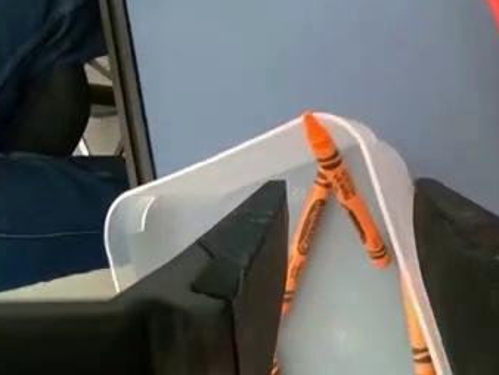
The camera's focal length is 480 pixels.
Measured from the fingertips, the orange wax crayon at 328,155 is 6 centimetres away.
